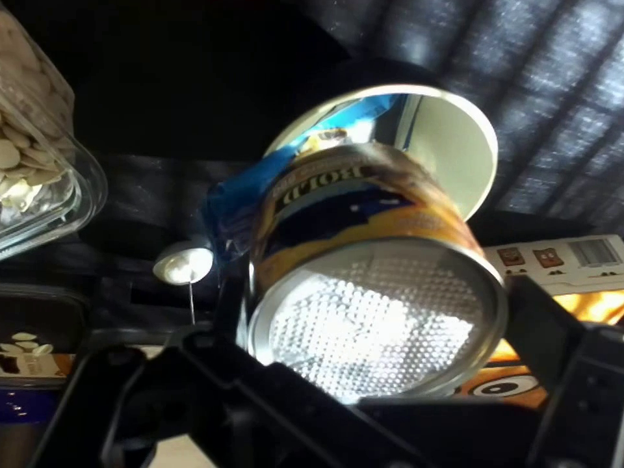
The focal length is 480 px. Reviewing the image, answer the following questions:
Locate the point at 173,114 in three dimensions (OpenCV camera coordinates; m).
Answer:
(-0.075, -0.065, 0.254)

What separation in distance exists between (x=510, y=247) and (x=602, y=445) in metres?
0.321

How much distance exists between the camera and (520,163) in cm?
32.2

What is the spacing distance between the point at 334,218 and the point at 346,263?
0.015 meters

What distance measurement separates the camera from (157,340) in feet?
1.165

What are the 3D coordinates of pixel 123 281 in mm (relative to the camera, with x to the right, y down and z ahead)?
(-144, 36, 356)

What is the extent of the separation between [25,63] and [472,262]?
19.7 centimetres

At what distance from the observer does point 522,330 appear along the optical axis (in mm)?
149

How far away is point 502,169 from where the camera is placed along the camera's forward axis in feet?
1.062

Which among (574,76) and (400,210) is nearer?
(400,210)

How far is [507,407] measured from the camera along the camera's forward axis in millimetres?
97

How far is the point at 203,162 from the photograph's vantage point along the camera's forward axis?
0.925ft

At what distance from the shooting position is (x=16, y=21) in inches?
8.02

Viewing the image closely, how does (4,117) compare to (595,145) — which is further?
(595,145)

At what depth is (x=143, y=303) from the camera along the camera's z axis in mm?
361

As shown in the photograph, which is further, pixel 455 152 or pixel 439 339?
pixel 455 152

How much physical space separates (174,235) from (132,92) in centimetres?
11.4

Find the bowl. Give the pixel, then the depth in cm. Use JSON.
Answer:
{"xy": [454, 153], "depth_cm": 24.1}

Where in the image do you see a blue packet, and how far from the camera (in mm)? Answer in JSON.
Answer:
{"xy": [259, 179], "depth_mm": 191}
